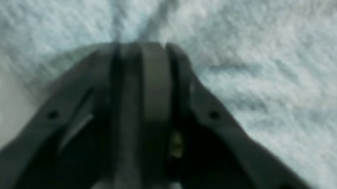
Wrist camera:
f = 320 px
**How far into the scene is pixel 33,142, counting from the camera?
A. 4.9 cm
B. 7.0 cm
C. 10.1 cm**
B.

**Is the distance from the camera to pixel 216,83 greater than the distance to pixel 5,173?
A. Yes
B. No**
A.

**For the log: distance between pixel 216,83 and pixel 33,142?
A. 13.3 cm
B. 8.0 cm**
B.

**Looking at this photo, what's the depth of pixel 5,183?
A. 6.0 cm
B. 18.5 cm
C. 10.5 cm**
A.

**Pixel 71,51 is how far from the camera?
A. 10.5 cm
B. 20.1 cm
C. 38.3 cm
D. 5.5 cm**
A.

